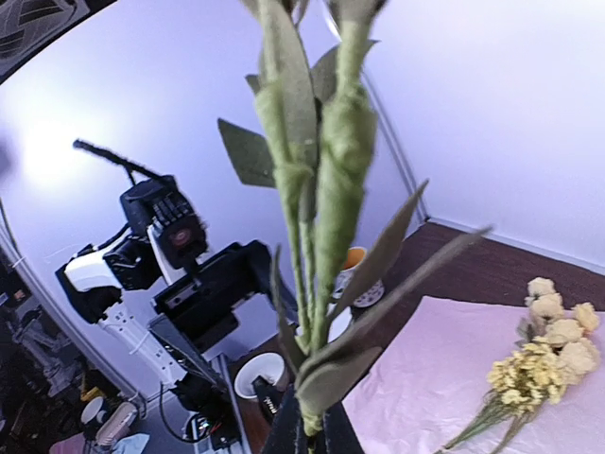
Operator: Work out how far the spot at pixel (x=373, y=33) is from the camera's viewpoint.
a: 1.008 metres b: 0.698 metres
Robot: b: 0.698 metres
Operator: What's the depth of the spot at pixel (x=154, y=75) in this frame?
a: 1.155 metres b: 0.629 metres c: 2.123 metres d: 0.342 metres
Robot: b: 0.629 metres
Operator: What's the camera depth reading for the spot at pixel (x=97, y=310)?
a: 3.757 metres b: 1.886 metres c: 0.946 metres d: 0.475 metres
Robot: d: 0.475 metres
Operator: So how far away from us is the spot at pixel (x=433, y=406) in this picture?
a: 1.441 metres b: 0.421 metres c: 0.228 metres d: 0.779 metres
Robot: b: 0.421 metres
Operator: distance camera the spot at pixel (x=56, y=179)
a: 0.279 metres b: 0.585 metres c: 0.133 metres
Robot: b: 0.585 metres
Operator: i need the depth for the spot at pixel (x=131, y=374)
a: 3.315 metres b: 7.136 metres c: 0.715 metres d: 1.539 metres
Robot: c: 0.715 metres
